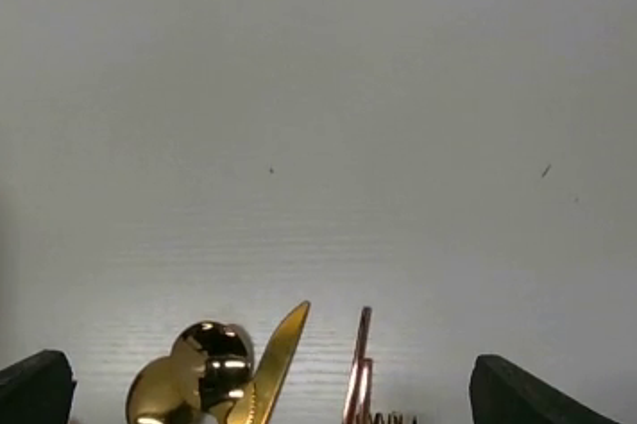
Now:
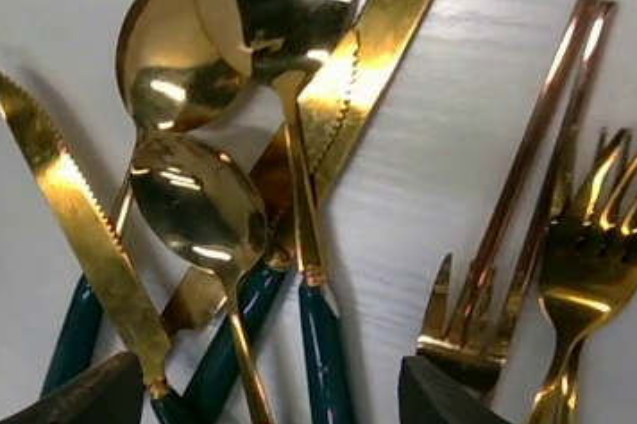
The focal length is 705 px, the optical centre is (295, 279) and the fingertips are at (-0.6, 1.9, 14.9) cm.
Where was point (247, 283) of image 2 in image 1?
out of view
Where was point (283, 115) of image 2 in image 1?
out of view
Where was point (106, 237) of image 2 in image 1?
out of view
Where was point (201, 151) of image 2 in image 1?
out of view
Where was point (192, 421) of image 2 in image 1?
out of view
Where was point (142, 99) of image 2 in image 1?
out of view
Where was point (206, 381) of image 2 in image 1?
out of view
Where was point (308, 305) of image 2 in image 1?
out of view
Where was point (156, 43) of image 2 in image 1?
[148, 398]
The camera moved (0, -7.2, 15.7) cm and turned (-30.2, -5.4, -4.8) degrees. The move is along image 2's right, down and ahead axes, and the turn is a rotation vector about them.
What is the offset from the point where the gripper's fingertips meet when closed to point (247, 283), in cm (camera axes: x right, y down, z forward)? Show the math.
Match in image 1: out of view, so can't triangulate
Depth ≈ 21.1 cm
Right of the camera = (x − centre x) × depth ÷ focal length = (247 − 295) × 21.1 ÷ 705 = -1.4 cm
Down from the camera = (y − centre y) × depth ÷ focal length = (283 − 279) × 21.1 ÷ 705 = 0.1 cm
From the fingertips = (right, down, depth) − fingertips = (-1.4, 0.1, 21.1) − (-0.6, 1.9, 14.9) = (-0.8, -1.8, 6.2) cm
Would closing now pinch that exact spot? no
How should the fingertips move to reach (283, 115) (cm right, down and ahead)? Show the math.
Match in image 1: out of view, so can't triangulate
Depth ≈ 19.5 cm
Right of the camera = (x − centre x) × depth ÷ focal length = (283 − 295) × 19.5 ÷ 705 = -0.3 cm
Down from the camera = (y − centre y) × depth ÷ focal length = (115 − 279) × 19.5 ÷ 705 = -4.5 cm
From the fingertips = (right, down, depth) − fingertips = (-0.3, -4.5, 19.5) − (-0.6, 1.9, 14.9) = (0.3, -6.4, 4.6) cm
Would closing now pinch that exact spot? no
